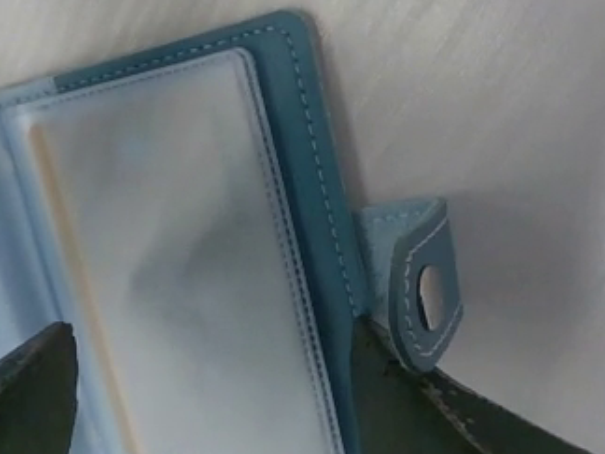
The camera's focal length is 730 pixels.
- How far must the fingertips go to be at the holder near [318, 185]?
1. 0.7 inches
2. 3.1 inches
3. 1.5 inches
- 3
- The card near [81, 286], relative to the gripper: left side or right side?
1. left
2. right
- 1
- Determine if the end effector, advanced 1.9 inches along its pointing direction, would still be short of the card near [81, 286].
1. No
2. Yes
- 1
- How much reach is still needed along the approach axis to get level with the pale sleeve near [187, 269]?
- 0.7 inches
